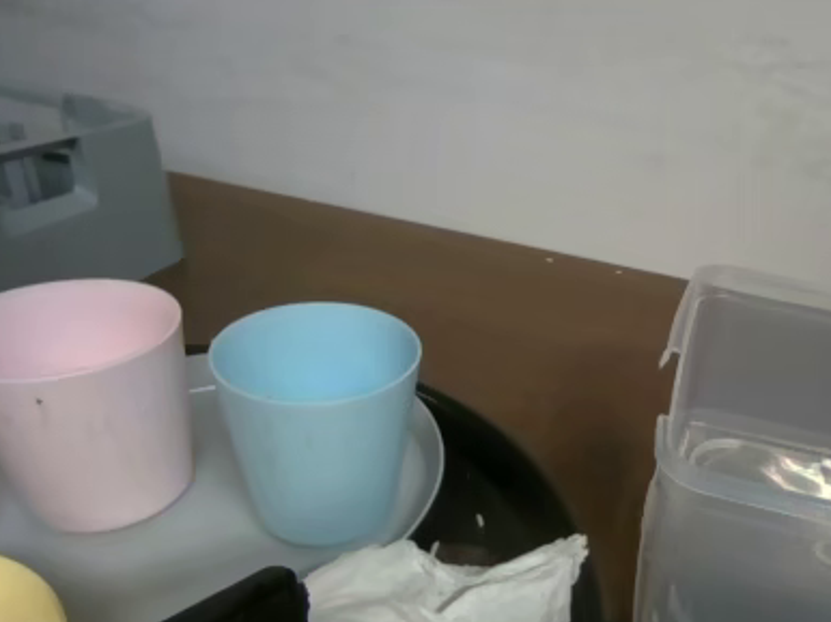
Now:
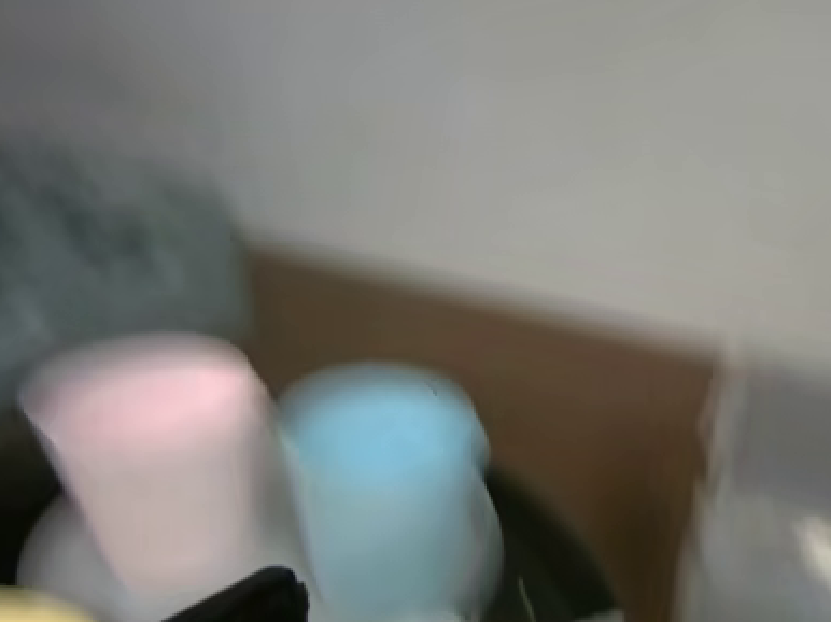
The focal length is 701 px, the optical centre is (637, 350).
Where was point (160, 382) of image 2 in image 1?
[71, 312]
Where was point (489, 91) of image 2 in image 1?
[429, 0]
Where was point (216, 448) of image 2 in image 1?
[136, 379]
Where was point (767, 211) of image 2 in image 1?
[728, 128]
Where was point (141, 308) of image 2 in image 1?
[53, 239]
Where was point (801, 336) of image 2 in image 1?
[764, 259]
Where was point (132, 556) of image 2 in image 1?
[53, 498]
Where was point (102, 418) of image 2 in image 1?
[5, 352]
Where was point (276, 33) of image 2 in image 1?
out of view
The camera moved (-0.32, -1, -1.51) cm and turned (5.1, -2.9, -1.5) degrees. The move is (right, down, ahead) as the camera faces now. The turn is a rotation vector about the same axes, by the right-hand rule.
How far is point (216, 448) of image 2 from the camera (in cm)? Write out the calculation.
Same point in image 1: (136, 379)
Lens distortion: small
With the camera's turn undone = (136, 379) rotated by (-5.1, 2.9, 1.5) degrees = (183, 427)
Shift in x = 183 - 216 = -33 px
Pixels from centre = 183 - 637 = -454 px
Depth = (focal length × move right - pixels from centre × move ahead) / shift = (701 × (-0.32) - (-454) × (-1.51)) / (-33) = (-224.32 - 685.54) / (-33) = -909.86 / (-33) = 27.6 cm
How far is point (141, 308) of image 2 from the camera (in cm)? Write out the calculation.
Same point in image 1: (53, 239)
Lens distortion: too large to triangulate
Depth ≈ 43.9 cm
